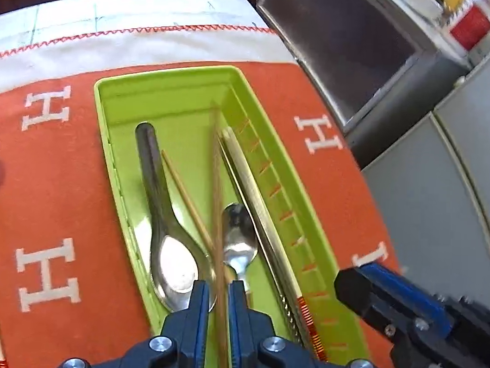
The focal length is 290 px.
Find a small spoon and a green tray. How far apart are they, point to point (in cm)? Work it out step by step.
Small spoon: pixel (240, 240), depth ≈ 19.7 cm
Green tray: pixel (177, 82), depth ≈ 21.0 cm
Offset across the image ≈ 13.2 cm
Depth offset = 21.0 − 19.7 = 1.3 cm
Straight-line distance = √(offset across the image² + depth offset²) = √(13.2² + 1.3²) = 13.3 cm
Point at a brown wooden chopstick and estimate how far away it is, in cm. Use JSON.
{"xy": [217, 216], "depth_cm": 20.2}
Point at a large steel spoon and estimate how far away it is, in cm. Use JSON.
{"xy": [172, 258], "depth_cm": 18.5}
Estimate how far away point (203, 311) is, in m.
0.10
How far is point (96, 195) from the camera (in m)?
0.20
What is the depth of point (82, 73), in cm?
23.4
